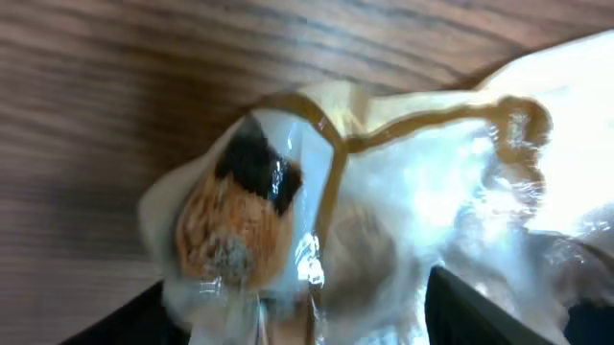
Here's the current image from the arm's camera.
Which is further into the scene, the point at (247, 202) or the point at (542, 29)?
the point at (542, 29)
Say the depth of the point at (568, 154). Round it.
10 cm
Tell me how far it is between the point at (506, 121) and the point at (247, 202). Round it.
8 cm
